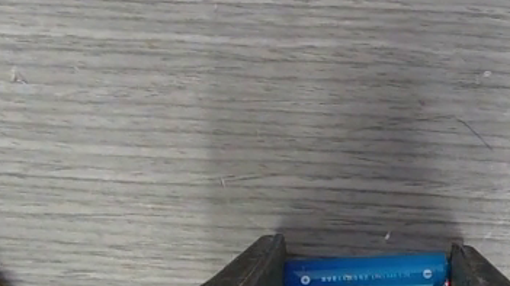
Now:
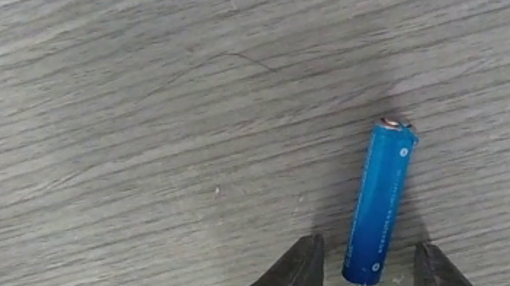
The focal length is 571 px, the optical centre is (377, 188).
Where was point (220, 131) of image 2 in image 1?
[415, 183]
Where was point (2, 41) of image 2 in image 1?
[246, 33]
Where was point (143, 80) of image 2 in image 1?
[364, 114]
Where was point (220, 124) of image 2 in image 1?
[418, 177]
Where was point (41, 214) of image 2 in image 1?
[200, 202]
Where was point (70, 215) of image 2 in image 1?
[229, 213]
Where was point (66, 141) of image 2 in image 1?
[261, 143]
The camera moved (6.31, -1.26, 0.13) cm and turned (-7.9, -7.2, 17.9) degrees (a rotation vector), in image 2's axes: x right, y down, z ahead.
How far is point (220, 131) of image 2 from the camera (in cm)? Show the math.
Match in image 1: (415, 183)
Lens distortion: small
Corrected for the turn = (415, 183) rotated by (7.9, 7.2, -17.9) degrees = (472, 81)
Shift in x = 472 - 220 = 252 px
Pixels from centre = 472 - 377 = 95 px
Depth = (focal length * move right - pixels from centre * move ahead) / shift = (571 * 6.31 - 95 * 0.13) / 252 = (3603.01 - 12.35) / 252 = 3590.66 / 252 = 14.2 cm
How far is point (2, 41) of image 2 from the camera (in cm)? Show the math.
Match in image 1: (246, 33)
Lens distortion: too large to triangulate
Estimated depth: about 13.7 cm
